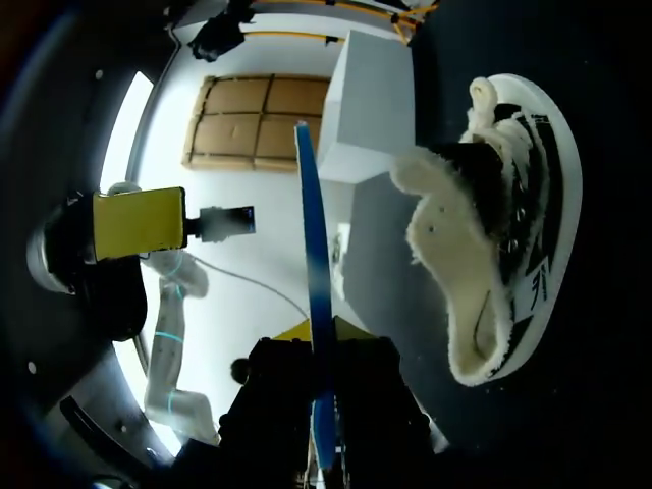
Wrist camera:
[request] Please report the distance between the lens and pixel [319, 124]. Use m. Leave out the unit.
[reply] 1.32
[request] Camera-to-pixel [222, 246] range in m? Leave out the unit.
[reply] 1.44
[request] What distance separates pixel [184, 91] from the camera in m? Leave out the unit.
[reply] 1.26
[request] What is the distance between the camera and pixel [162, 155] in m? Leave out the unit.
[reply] 1.30
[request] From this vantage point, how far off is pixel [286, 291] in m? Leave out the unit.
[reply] 1.56
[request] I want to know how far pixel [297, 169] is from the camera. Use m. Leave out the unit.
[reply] 1.37
